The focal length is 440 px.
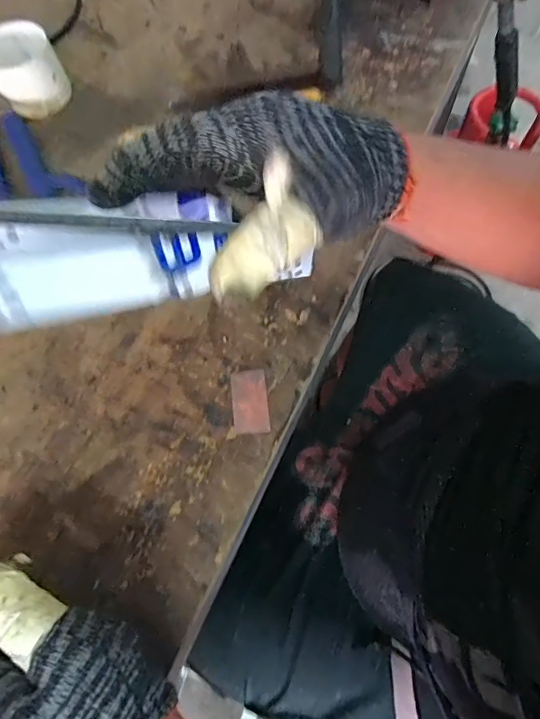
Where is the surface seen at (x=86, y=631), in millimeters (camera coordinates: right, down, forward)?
(-86, 128, 220)

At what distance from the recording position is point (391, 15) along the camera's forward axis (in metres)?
0.450

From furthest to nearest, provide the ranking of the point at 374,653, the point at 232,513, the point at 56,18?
the point at 56,18 > the point at 374,653 > the point at 232,513

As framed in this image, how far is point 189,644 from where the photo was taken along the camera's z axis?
0.902ft

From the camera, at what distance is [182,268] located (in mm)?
187

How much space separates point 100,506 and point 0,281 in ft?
0.668

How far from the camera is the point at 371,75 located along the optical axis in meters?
0.423

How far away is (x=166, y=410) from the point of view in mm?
327

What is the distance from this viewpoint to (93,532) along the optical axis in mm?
303

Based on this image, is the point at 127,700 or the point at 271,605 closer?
the point at 127,700

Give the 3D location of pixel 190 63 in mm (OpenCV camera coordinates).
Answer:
(-83, -310, 445)

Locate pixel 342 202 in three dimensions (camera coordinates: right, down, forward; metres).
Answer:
(0.032, -0.069, 0.188)

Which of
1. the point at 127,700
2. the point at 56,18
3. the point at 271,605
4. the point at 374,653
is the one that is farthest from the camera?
the point at 56,18

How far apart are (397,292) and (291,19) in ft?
1.079

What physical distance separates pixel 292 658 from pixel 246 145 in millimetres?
420

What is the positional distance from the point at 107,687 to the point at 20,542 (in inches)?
4.99

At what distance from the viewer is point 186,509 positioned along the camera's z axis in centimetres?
30.5

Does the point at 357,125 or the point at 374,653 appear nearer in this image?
the point at 357,125

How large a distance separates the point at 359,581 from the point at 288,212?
0.336 meters

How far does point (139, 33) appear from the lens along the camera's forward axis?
1.528 feet

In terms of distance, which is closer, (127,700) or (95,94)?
(127,700)

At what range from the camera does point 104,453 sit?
0.320m

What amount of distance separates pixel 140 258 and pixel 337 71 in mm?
360
